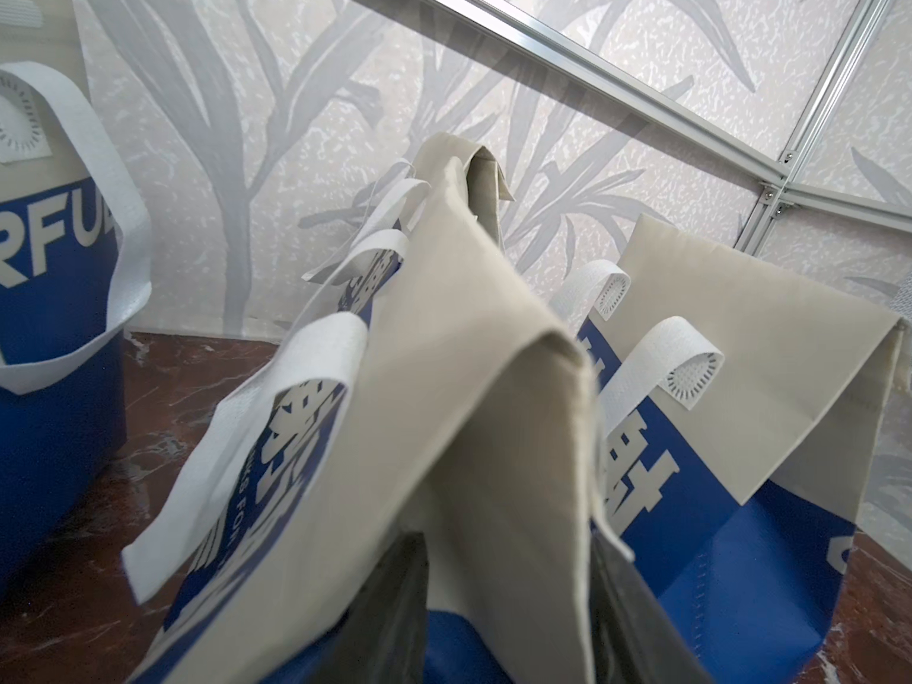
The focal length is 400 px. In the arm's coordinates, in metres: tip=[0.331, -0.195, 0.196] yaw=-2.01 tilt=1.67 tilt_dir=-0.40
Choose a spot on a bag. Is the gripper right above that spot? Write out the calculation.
Bag: at (42, 294)
Going straight down, the gripper lands: below the picture
Gap right in the picture ≈ -0.206 m
Gap up in the picture ≈ 0.098 m
Picture right, in the arm's axes = (cos(yaw), sin(yaw)) = (cos(-2.01), sin(-2.01)) = (-0.425, -0.905)
Picture up, in the arm's axes = (-sin(yaw), cos(yaw)) = (0.905, -0.425)
Move = gap right · picture right + gap up · picture up = -0.206 · (-0.425, -0.905) + 0.098 · (0.905, -0.425) = (0.176, 0.145) m
Goal = tip + move = (0.331, -0.195) + (0.176, 0.145) = (0.507, -0.050) m
Length of the move = √(0.176² + 0.145²) = 0.228 m
Lined up (within 0.02 m)? 0.228 ≥ 0.02, so no
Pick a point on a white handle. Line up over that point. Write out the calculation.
White handle: at (133, 272)
Going straight down, the gripper lands: below the picture
Gap right in the picture ≈ -0.196 m
Gap up in the picture ≈ 0.131 m
Picture right, in the arm's axes = (cos(yaw), sin(yaw)) = (cos(-2.01), sin(-2.01)) = (-0.425, -0.905)
Picture up, in the arm's axes = (-sin(yaw), cos(yaw)) = (0.905, -0.425)
Move = gap right · picture right + gap up · picture up = -0.196 · (-0.425, -0.905) + 0.131 · (0.905, -0.425) = (0.202, 0.122) m
Goal = tip + move = (0.331, -0.195) + (0.202, 0.122) = (0.533, -0.073) m
Length of the move = √(0.202² + 0.122²) = 0.236 m
Lined up already (within 0.02 m)? 0.236 ≥ 0.02, so no
